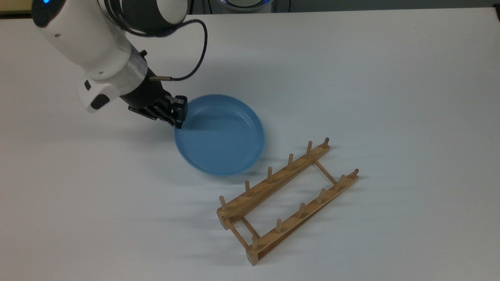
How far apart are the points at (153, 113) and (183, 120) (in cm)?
7.2
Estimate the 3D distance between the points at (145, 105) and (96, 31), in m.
0.17
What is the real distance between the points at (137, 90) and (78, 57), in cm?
11.9
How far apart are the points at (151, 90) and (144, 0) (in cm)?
18.8
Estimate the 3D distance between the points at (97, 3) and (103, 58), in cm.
8.0
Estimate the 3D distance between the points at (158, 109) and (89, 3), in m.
0.23
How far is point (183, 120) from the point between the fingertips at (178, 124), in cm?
1.9
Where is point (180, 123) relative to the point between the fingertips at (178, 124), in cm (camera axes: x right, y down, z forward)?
0.9, 0.0, -2.3
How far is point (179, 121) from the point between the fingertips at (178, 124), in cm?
2.8
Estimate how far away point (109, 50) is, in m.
0.59
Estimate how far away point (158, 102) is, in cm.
73.3
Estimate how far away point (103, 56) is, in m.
0.58
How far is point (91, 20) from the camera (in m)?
0.55
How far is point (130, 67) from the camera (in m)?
0.63
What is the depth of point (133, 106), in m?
0.71
